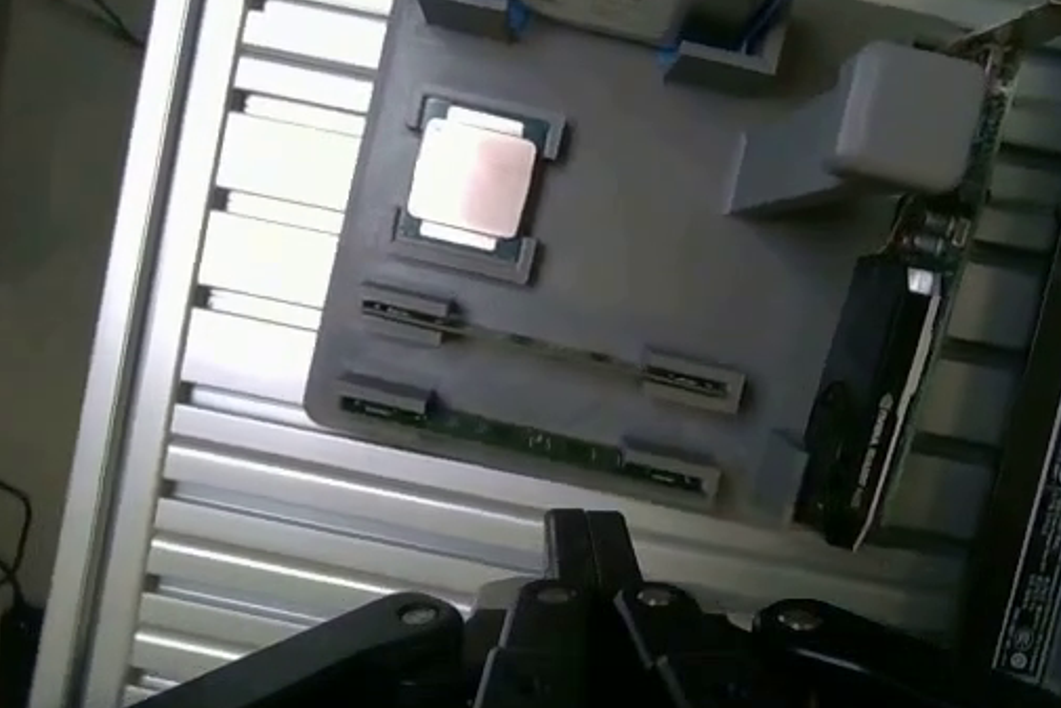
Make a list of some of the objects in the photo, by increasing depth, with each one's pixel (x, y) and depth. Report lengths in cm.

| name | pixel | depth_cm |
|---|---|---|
| silver computer processor | [471, 183] | 30.8 |
| green RAM stick | [698, 480] | 30.9 |

